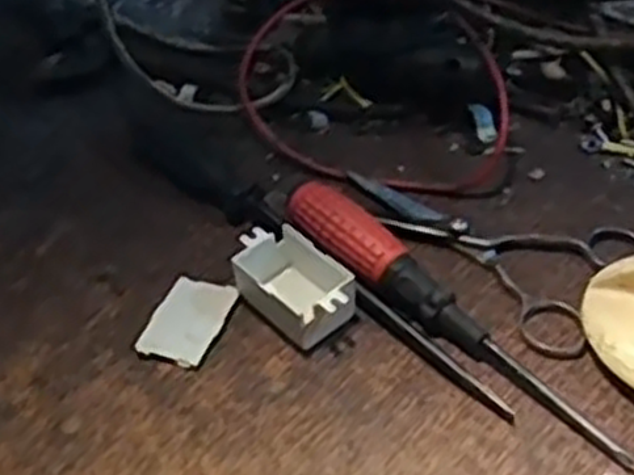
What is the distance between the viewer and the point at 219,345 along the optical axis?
36.7cm

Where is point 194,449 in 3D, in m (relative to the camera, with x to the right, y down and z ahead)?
(-0.042, 0.073, 0.336)

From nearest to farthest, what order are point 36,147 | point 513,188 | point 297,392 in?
point 297,392, point 513,188, point 36,147

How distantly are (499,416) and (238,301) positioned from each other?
0.111 metres

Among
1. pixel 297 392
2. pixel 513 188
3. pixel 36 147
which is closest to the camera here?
pixel 297 392

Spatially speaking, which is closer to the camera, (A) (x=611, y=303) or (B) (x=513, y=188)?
(A) (x=611, y=303)

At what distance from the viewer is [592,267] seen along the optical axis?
0.382 metres

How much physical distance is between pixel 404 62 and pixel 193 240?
127mm

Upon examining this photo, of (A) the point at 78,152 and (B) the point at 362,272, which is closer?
(B) the point at 362,272

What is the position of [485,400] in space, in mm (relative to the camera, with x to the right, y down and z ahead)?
(59, 57, 336)

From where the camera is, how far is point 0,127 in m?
0.470

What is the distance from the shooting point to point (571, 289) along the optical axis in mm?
375

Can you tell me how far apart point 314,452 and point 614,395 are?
0.108m

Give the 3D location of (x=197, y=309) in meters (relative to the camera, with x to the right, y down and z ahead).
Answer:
(-0.046, 0.028, 0.376)

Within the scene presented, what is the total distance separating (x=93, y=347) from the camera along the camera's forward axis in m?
0.371

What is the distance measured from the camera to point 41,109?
0.481 m

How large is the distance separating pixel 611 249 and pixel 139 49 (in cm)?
26.2

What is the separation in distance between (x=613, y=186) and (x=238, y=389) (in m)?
0.186

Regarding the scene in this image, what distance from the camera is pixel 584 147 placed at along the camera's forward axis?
1.424 feet

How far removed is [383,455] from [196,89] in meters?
0.226

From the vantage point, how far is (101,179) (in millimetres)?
437

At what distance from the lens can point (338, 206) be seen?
38.4cm
